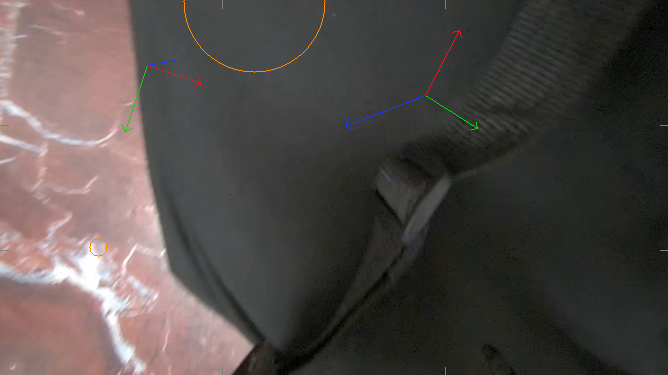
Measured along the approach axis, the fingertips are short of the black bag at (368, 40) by 5.0cm.
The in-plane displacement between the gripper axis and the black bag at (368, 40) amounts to 0.2cm left and 7.2cm up.
